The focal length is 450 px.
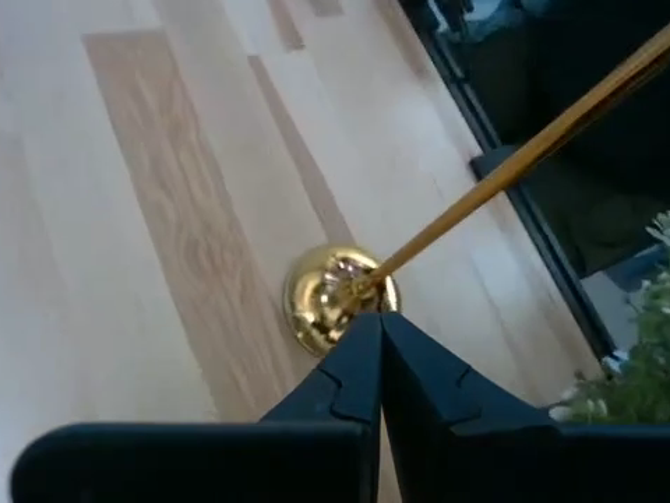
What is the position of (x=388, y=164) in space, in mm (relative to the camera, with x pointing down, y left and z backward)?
(-59, -36, -306)

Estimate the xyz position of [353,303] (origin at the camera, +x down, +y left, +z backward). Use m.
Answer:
(0.029, -0.010, -0.249)

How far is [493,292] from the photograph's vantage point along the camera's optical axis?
294mm

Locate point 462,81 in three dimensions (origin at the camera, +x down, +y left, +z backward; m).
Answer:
(-0.135, -0.102, -0.358)

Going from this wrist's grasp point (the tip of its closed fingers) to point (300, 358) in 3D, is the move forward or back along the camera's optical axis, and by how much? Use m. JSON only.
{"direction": "forward", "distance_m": 0.131}

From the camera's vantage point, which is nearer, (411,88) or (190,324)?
(190,324)

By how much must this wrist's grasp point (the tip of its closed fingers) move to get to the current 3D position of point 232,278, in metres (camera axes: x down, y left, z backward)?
(-0.005, 0.067, -0.136)

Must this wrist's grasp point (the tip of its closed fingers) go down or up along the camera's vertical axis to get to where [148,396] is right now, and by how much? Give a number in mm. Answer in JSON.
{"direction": "down", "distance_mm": 48}

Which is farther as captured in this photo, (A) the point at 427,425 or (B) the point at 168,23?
(B) the point at 168,23

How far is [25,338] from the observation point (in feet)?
0.673

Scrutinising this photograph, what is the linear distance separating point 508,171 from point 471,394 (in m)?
0.084

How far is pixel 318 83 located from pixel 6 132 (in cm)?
18.7

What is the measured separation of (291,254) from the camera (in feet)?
0.855

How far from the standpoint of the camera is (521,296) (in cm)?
30.0

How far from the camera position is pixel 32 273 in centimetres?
21.6

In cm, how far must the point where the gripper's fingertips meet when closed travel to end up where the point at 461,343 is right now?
18.0

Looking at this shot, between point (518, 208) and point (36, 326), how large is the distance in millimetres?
303

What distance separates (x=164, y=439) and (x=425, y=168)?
29.9cm

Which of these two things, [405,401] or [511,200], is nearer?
[405,401]

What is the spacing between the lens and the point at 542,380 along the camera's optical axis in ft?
0.922

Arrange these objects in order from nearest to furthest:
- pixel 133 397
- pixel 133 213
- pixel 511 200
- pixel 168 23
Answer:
pixel 133 397, pixel 133 213, pixel 168 23, pixel 511 200

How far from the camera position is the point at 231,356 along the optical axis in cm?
23.0

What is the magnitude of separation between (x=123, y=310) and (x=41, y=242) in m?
0.053

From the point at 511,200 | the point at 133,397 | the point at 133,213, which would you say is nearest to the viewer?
the point at 133,397

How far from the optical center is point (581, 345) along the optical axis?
301 mm

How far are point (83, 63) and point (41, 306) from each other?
0.146 meters

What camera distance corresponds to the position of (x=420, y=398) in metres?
0.068
